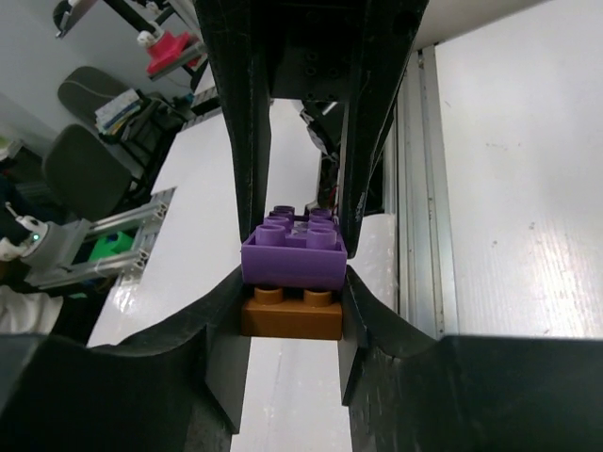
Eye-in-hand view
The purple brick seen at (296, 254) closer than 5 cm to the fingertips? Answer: yes
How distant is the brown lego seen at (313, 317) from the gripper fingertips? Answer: 1.5 in
